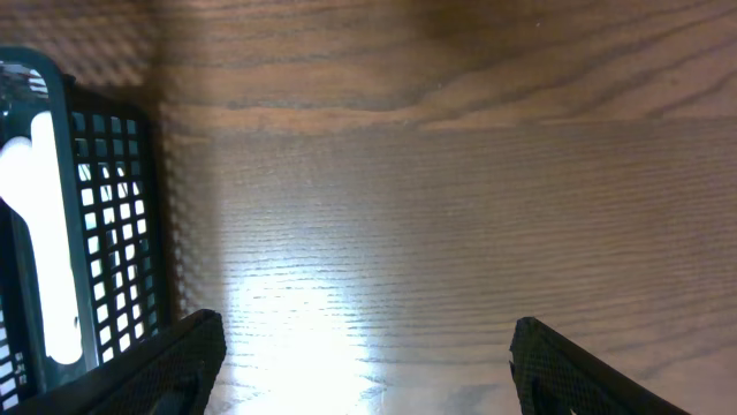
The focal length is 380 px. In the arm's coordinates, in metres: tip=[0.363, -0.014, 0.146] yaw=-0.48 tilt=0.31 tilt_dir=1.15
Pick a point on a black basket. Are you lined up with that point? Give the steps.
Black basket: pixel (100, 127)
Spot straight below the gripper: (370, 231)
Gap right in the image ≈ -0.139 m
Gap up in the image ≈ 0.064 m
Image right, in the arm's axes = (cos(yaw), sin(yaw)) = (cos(-0.48), sin(-0.48)) = (0.887, -0.462)
Image up, in the arm's axes = (-sin(yaw), cos(yaw)) = (0.462, 0.887)
Move = gap right * image right + gap up * image up = -0.139 * (0.887, -0.462) + 0.064 * (0.462, 0.887) = (-0.094, 0.121) m
New position = tip + move = (0.363, -0.014) + (-0.094, 0.121) = (0.269, 0.107) m
Distance to move = sqrt((-0.094)^2 + 0.121^2) = 0.153 m
Lined up (within 0.02 m)? 0.153 >= 0.02, so no
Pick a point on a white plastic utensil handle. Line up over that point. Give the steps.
White plastic utensil handle: pixel (29, 166)
Spot straight below the gripper: (370, 231)
Gap right in the image ≈ -0.221 m
Gap up in the image ≈ 0.043 m
Image right, in the arm's axes = (cos(yaw), sin(yaw)) = (cos(-0.48), sin(-0.48)) = (0.887, -0.462)
Image up, in the arm's axes = (-sin(yaw), cos(yaw)) = (0.462, 0.887)
Move = gap right * image right + gap up * image up = -0.221 * (0.887, -0.462) + 0.043 * (0.462, 0.887) = (-0.176, 0.140) m
New position = tip + move = (0.363, -0.014) + (-0.176, 0.140) = (0.187, 0.126) m
Distance to move = sqrt((-0.176)^2 + 0.140^2) = 0.225 m
Already lined up (within 0.02 m)? 0.225 >= 0.02, so no
